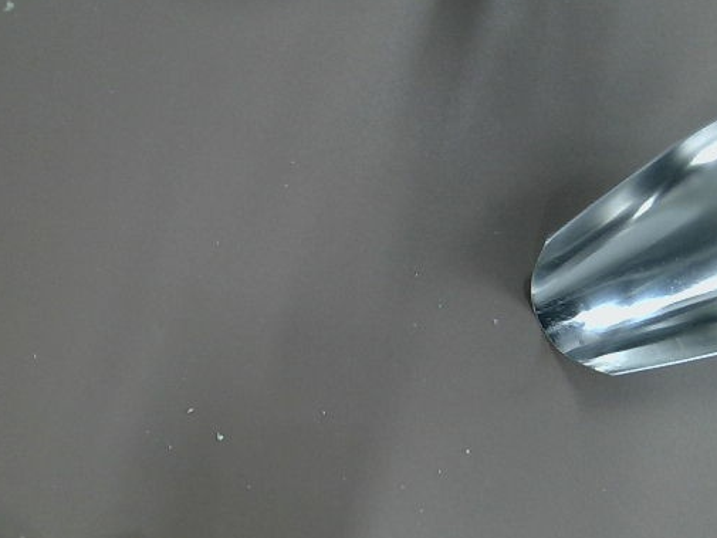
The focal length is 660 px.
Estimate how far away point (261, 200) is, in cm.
32.6
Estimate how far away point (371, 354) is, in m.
0.319
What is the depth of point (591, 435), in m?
0.311
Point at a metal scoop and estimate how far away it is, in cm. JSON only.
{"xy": [673, 271], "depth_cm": 30.0}
